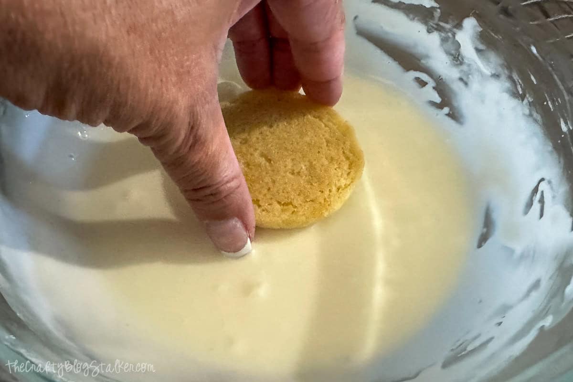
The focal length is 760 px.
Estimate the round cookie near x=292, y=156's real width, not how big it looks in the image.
Approximately 47 millimetres.
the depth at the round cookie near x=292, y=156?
Approximately 241 millimetres.
